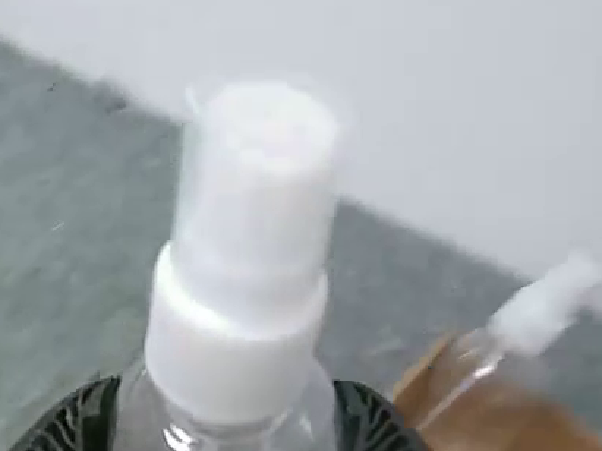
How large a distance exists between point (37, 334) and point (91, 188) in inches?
4.96

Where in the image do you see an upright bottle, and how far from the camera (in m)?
(236, 338), 0.104 m

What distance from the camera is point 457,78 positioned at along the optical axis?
433 mm

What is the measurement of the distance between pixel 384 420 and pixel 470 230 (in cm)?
38.0

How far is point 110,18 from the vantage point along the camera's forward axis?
0.531 meters

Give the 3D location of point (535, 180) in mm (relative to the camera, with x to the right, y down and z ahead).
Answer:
(151, -28, 442)

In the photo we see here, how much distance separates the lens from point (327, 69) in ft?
1.551

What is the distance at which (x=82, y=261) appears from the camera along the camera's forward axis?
38.4cm

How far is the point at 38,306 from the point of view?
35.4cm

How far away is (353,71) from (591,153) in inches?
6.26

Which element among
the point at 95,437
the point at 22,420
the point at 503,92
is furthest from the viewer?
the point at 503,92

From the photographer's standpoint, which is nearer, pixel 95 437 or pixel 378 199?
pixel 95 437

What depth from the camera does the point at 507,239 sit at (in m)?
0.468

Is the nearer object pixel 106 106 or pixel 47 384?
pixel 47 384

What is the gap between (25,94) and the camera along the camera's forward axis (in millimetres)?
501

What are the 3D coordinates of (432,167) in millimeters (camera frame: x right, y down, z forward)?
(91, -40, 469)

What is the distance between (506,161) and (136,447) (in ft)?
1.231

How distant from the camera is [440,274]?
1.452 feet
